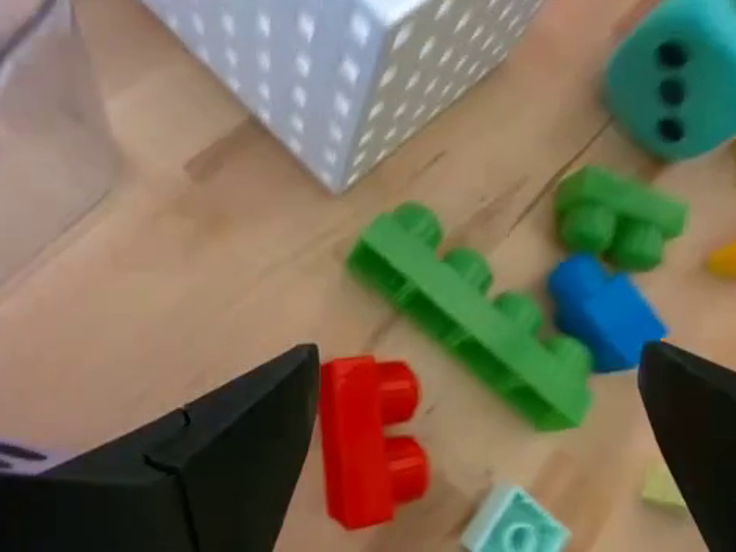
If the long green brick at (472, 320) were pushed straight toward the blue brick at (601, 307), which way would it move from the camera's view, right or left? -> Right.
After a quarter turn counterclockwise, is the red brick at (371, 439) above or below the blue brick at (601, 307)? -> Below.
A tool is carried from the small green brick at (620, 217) straight over to the long green brick at (472, 320). Does it head right or left in the picture? -> Left.
If this photo were mirrored left-to-right, would the red brick at (371, 439) appear on the right or left of the small green brick at (620, 217)? -> Right.
